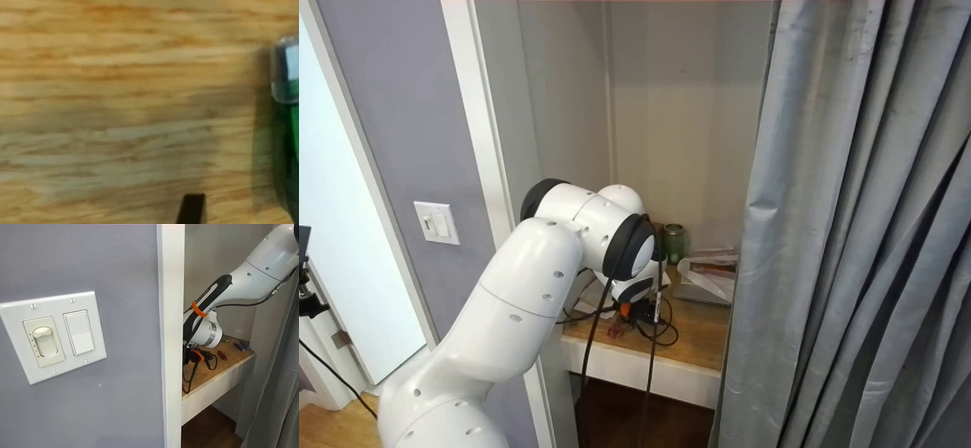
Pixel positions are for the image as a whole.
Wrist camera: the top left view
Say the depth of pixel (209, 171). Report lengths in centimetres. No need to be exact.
Approx. 16 centimetres
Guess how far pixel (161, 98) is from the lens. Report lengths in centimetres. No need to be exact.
Approx. 15 centimetres
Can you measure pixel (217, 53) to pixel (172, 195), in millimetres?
Approx. 55 millimetres
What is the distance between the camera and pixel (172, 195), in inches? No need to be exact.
Approx. 7 inches
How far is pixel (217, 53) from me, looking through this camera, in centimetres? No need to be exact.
Approx. 14 centimetres
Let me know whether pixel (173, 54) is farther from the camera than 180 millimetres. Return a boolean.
False
